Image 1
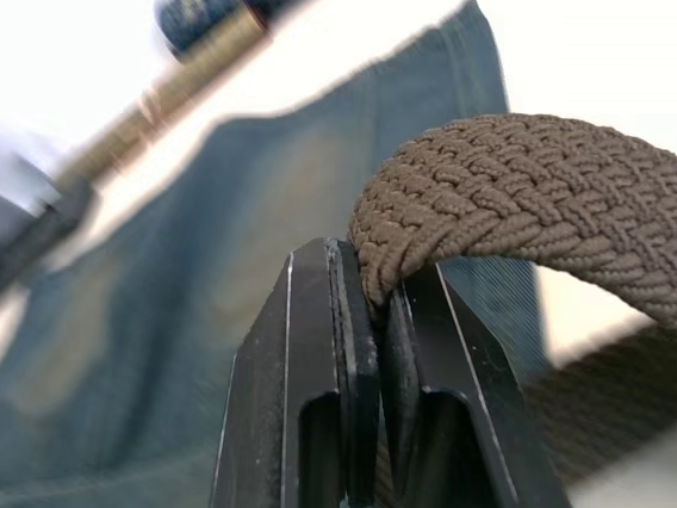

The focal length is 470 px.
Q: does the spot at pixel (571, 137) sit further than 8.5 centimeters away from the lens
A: No
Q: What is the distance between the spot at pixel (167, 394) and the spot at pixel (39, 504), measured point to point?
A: 9.3 centimeters
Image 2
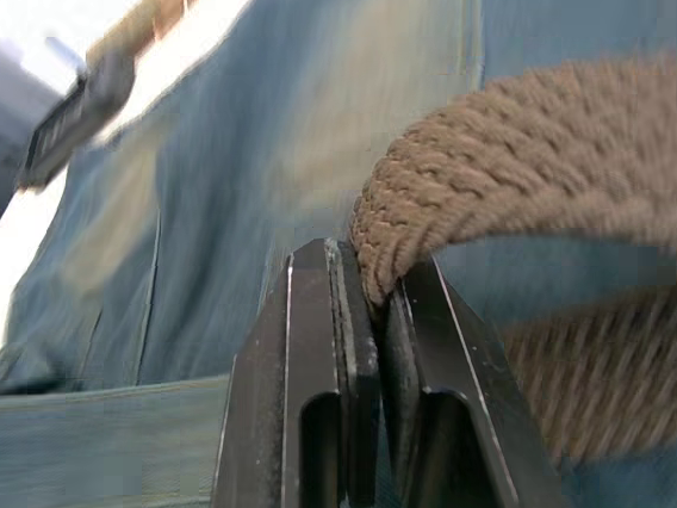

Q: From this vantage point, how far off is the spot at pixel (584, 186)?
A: 6.1 centimeters
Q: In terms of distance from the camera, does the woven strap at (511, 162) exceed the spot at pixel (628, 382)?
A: No
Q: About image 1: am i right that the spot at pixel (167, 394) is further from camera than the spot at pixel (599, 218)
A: Yes
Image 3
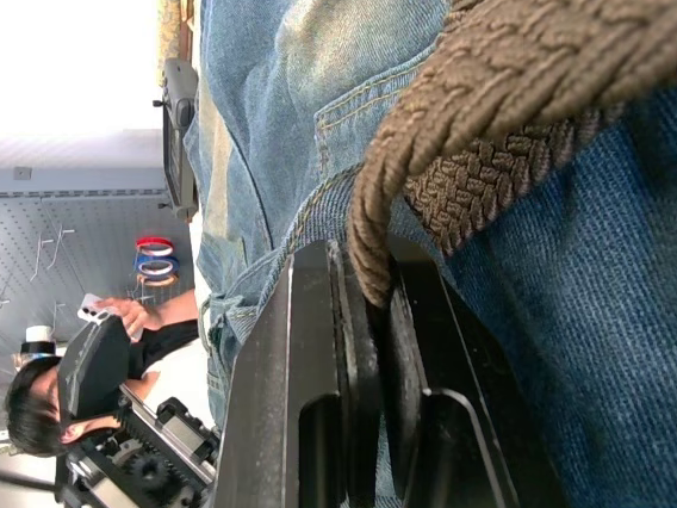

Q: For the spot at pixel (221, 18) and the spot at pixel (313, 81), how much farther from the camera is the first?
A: 7.3 centimeters
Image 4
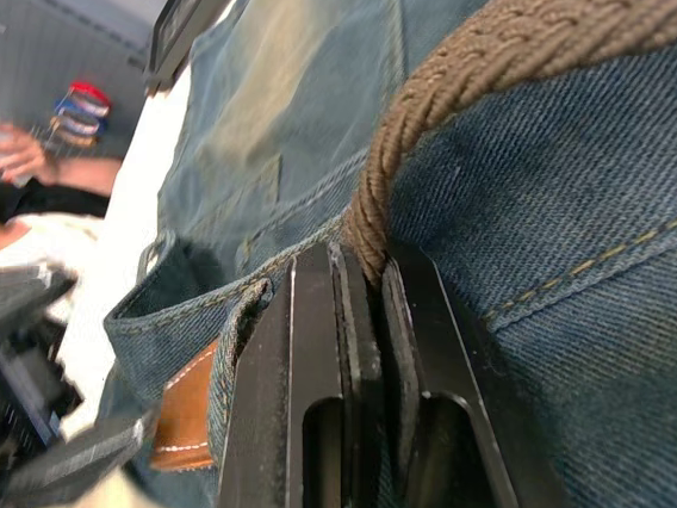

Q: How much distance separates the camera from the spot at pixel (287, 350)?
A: 6.4 centimeters
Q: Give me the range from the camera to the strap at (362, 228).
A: 8.5 centimeters
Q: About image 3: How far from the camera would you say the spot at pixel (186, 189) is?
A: 62.1 centimeters
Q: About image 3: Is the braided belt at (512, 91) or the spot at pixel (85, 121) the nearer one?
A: The braided belt at (512, 91)
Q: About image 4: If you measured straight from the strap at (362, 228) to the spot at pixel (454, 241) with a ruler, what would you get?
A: 2.0 centimeters
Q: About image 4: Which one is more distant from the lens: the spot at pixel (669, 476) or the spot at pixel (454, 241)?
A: The spot at pixel (454, 241)
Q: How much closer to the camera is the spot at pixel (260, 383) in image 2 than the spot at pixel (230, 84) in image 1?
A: 45.6 centimeters
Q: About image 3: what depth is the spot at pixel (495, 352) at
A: 6.5 centimeters
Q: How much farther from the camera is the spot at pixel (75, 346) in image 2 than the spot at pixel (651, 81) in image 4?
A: 18.9 centimeters
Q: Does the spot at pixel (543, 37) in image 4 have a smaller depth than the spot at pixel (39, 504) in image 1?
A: Yes
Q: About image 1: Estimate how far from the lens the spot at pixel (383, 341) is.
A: 7.0 centimeters
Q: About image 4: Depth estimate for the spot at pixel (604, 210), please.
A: 7.7 centimeters
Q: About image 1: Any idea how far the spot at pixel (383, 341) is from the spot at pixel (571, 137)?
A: 4.1 centimeters
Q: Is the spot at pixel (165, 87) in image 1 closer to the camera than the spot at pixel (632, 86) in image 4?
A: No
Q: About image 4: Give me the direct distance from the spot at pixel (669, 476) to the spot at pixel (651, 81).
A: 5.8 centimeters
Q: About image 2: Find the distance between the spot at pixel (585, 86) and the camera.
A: 6.5 centimeters
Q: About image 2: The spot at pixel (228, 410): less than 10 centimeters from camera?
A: Yes
